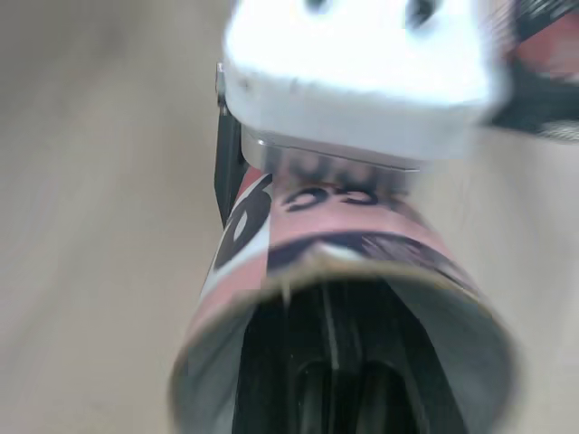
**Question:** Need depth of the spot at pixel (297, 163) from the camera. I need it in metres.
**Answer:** 0.071 m

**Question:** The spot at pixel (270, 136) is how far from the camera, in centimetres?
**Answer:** 6.5 cm

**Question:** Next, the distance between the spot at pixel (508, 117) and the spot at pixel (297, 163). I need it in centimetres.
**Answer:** 4.8 cm

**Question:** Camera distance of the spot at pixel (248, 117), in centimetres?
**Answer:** 6.3 cm

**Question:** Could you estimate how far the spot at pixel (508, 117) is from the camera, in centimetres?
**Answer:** 7.7 cm

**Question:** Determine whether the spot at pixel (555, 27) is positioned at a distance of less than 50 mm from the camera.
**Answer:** no

